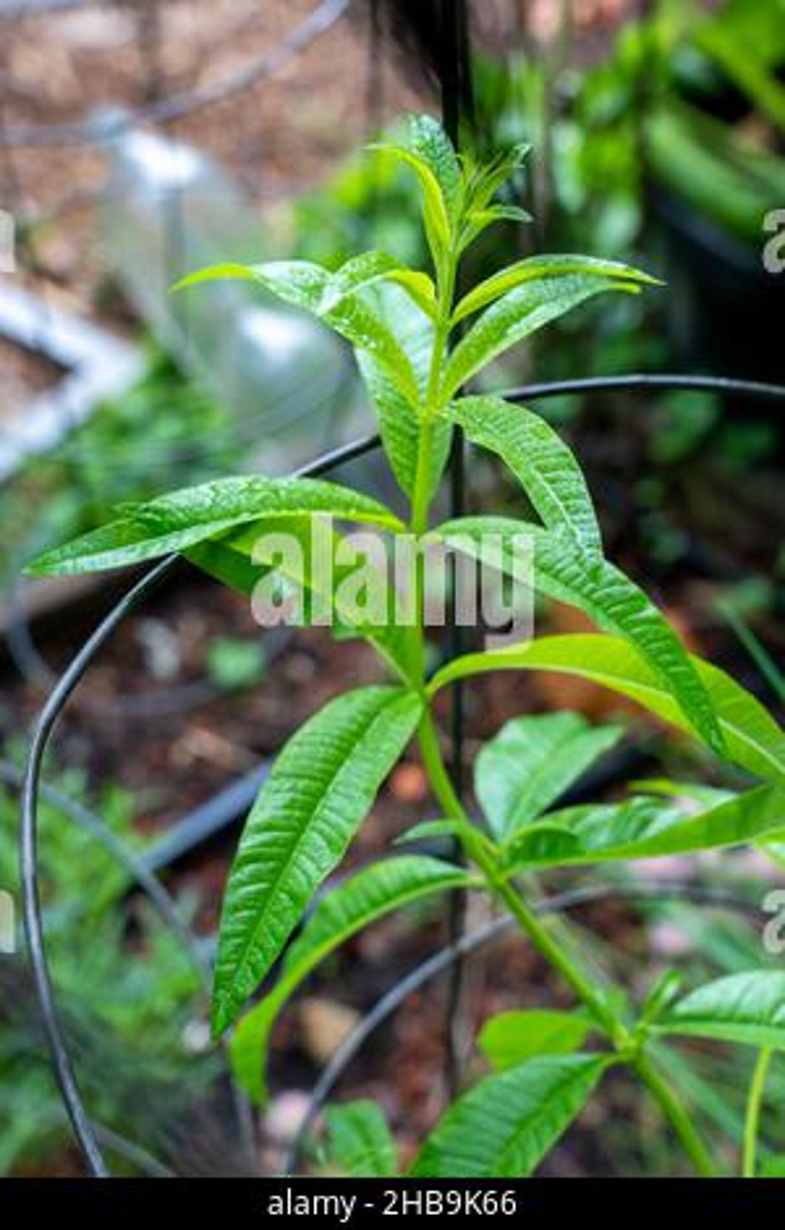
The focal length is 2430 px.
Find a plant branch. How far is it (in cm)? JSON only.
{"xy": [754, 1110], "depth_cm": 62.6}
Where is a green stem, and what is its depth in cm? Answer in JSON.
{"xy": [456, 809], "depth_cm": 57.6}
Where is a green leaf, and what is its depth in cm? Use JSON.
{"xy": [205, 519], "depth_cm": 49.6}
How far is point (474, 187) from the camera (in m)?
0.51
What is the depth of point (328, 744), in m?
0.53
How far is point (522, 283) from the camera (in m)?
0.52
